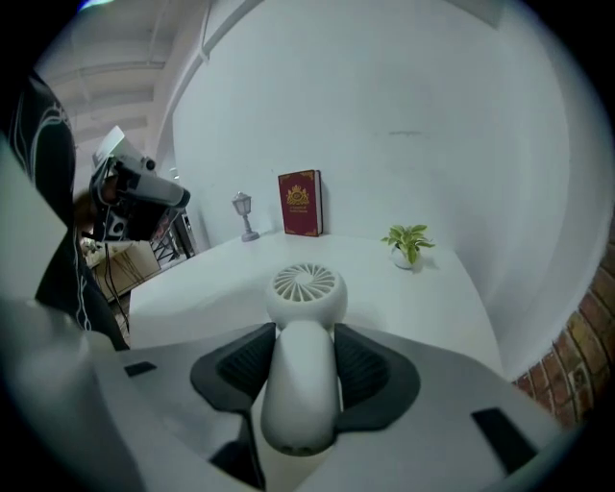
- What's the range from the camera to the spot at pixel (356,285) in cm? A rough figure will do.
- 25 centimeters.
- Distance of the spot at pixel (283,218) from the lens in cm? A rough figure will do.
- 55 centimeters.
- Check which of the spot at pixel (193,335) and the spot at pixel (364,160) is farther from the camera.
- The spot at pixel (364,160).
